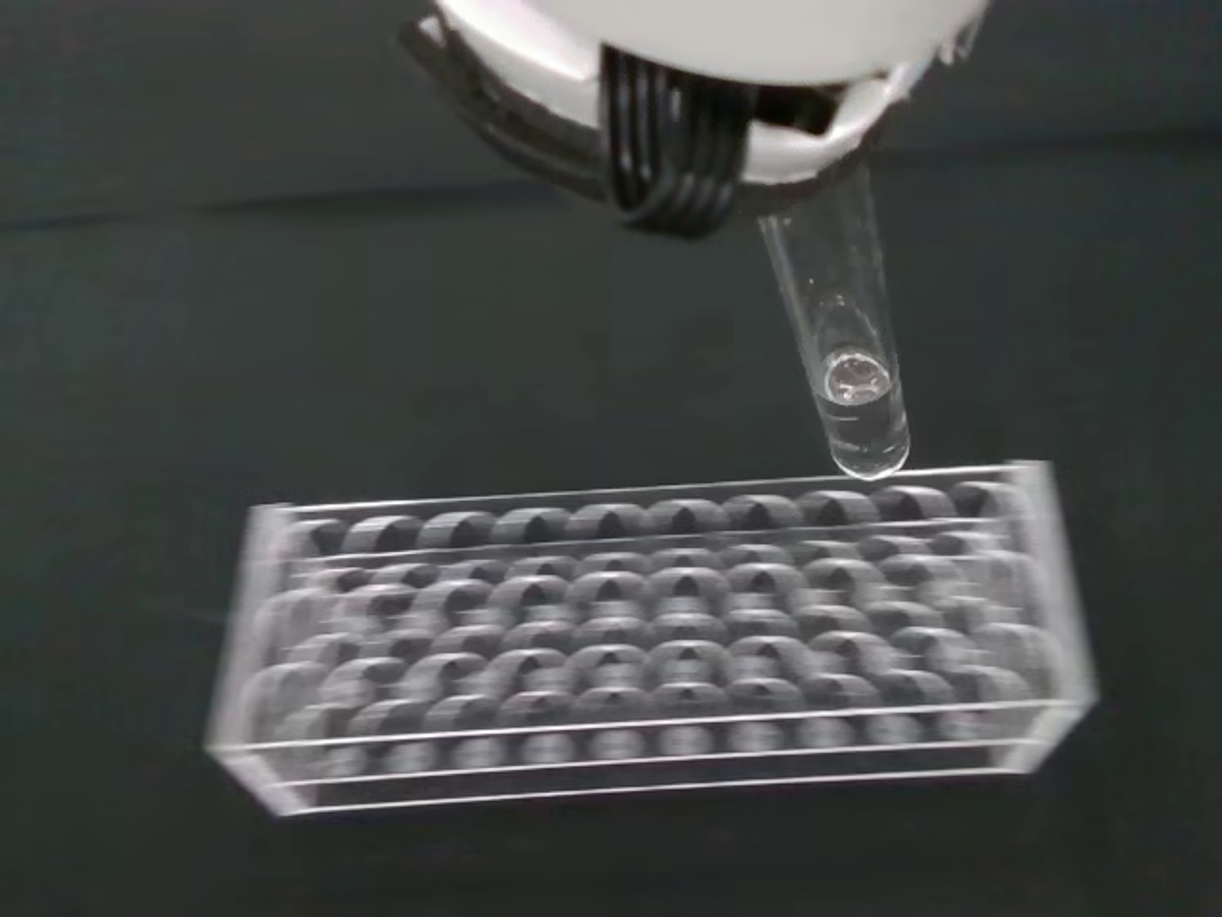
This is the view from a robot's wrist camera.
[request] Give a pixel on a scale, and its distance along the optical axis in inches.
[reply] This image doesn't seem to have a scale in it.
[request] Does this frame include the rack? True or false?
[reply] true
